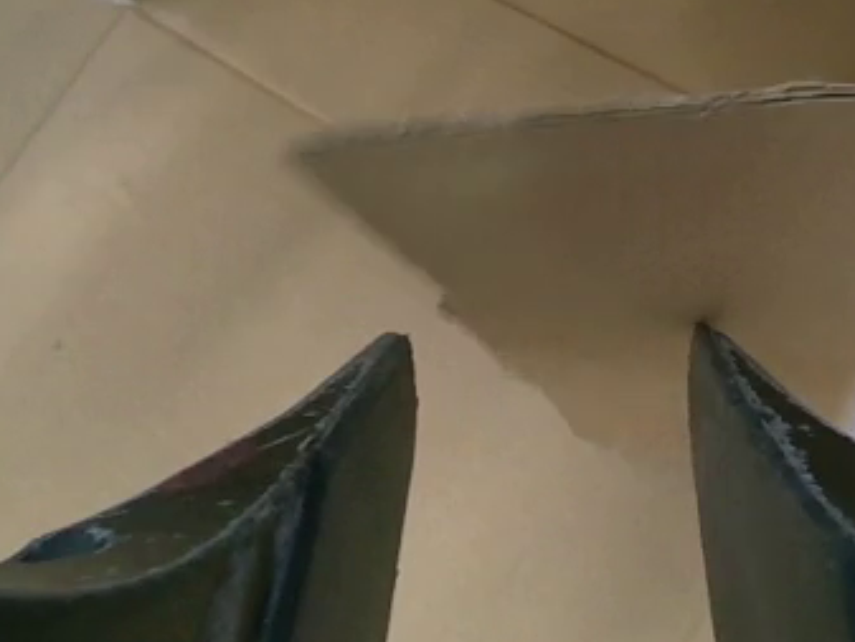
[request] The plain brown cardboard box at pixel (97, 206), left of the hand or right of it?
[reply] left
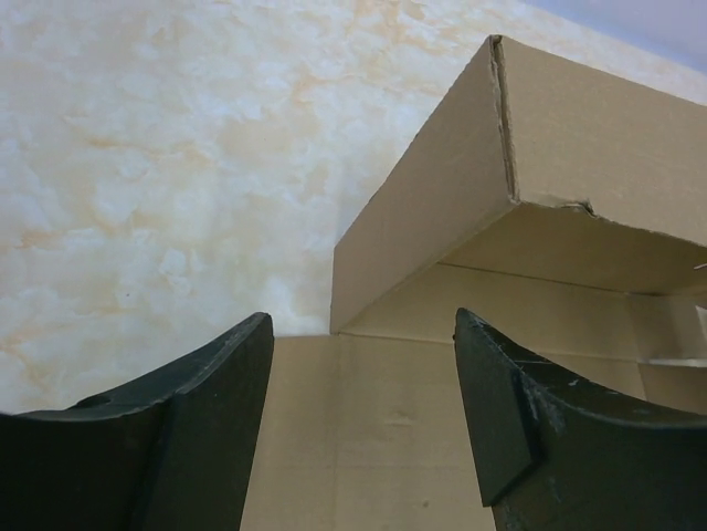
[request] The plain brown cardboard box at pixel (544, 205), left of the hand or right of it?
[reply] right
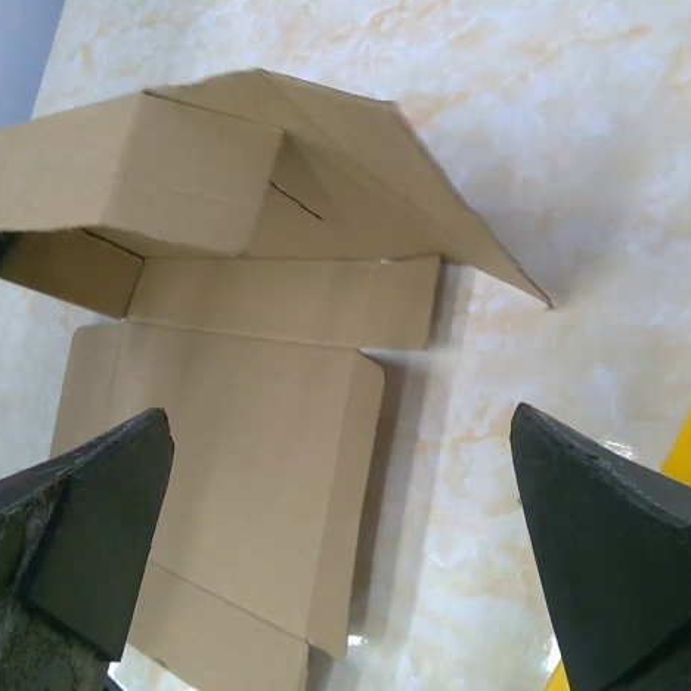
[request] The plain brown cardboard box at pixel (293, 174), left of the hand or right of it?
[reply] left
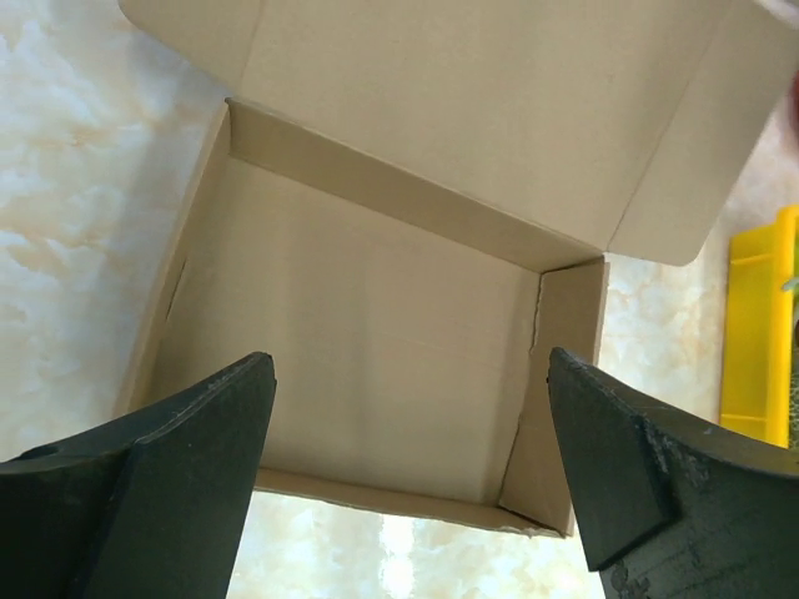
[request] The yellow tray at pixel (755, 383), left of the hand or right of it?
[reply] right
